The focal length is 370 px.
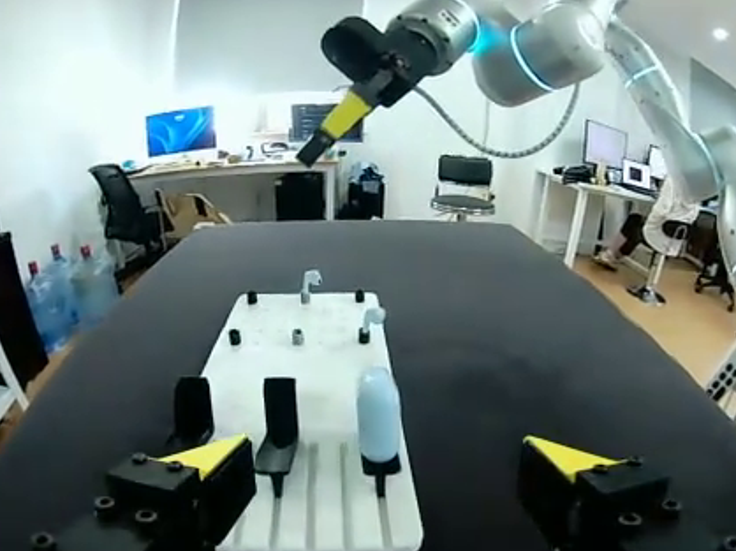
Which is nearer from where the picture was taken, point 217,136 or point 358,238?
point 358,238

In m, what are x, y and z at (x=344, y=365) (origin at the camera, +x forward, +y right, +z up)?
(0.303, -0.020, -0.075)

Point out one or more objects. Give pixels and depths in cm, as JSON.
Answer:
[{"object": "case", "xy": [381, 411], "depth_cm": 17.8}]

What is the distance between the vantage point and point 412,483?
0.638 ft

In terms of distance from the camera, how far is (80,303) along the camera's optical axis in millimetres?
1517

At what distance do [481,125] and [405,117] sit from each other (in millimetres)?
575

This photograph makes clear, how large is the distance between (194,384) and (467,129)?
275.1 cm

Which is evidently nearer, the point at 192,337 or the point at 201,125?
the point at 192,337

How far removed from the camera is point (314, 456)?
21.0cm

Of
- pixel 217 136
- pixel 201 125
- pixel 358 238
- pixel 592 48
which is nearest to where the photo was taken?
pixel 592 48

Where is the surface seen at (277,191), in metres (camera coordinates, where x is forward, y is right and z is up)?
(2.379, -0.603, 0.567)

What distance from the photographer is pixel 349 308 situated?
394 mm

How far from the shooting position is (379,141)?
8.481 feet

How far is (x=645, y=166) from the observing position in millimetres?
2130

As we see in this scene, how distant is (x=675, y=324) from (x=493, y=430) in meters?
2.30

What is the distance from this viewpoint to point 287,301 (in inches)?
15.89

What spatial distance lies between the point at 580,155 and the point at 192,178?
9.664 ft

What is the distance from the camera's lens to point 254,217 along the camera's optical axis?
261.8 cm
